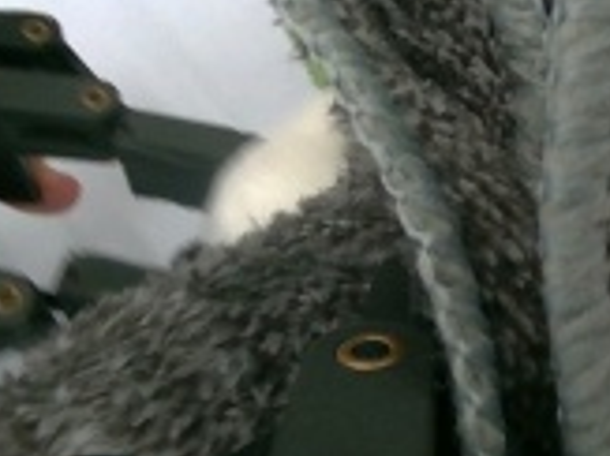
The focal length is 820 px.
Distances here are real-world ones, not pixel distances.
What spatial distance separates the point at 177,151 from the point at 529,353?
0.432ft

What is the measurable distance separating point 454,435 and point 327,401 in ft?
0.037

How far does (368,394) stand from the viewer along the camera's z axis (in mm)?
70

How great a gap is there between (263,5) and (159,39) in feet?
0.160

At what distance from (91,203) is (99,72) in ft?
0.176

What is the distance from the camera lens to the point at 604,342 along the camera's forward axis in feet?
0.218

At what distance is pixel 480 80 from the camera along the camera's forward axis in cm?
7.6

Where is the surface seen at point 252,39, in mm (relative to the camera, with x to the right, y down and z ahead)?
(-17, -67, 297)

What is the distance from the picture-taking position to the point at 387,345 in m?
0.078

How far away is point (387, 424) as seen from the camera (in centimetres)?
6.7

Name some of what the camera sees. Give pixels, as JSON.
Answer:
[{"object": "grey cloth", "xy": [548, 102]}]

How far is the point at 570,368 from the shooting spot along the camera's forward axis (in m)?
0.066

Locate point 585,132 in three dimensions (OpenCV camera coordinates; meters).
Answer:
(0.024, -0.008, 0.066)

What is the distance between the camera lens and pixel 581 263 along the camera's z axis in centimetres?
6.6

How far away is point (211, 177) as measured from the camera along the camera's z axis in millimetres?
191
